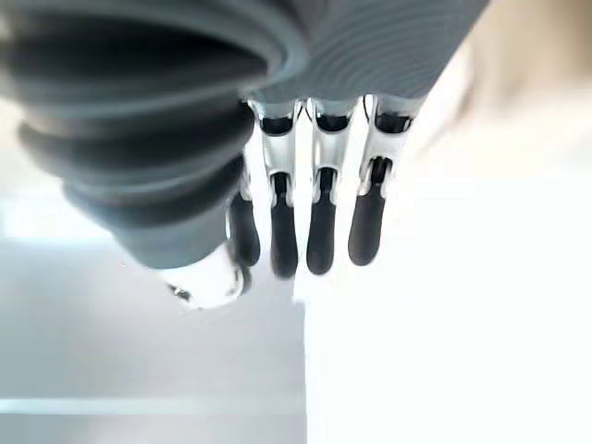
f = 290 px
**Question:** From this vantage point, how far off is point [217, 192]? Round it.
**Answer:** 3 in

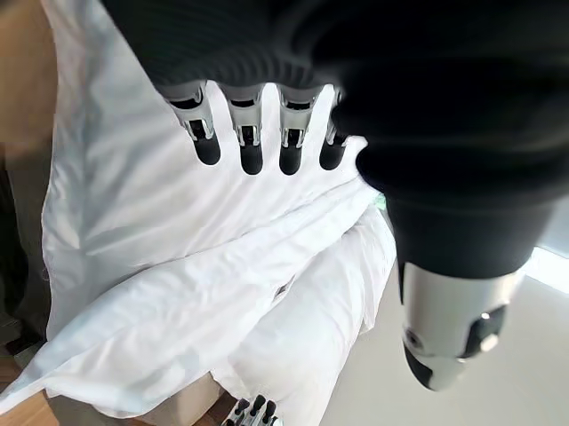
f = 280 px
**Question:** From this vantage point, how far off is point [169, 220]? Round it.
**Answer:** 12 in

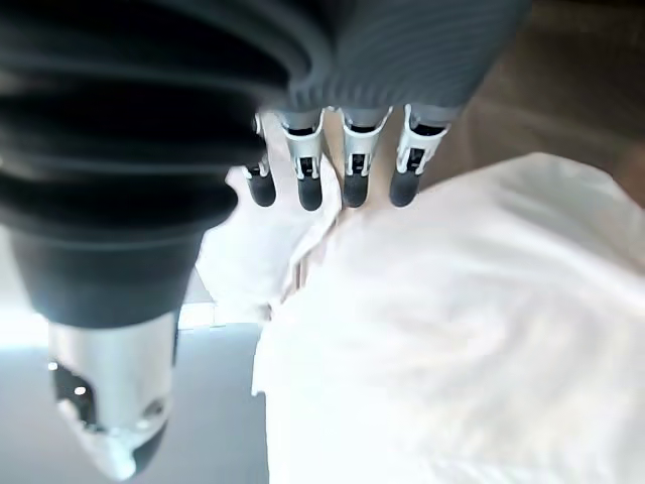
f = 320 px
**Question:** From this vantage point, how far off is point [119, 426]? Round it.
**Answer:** 3 in

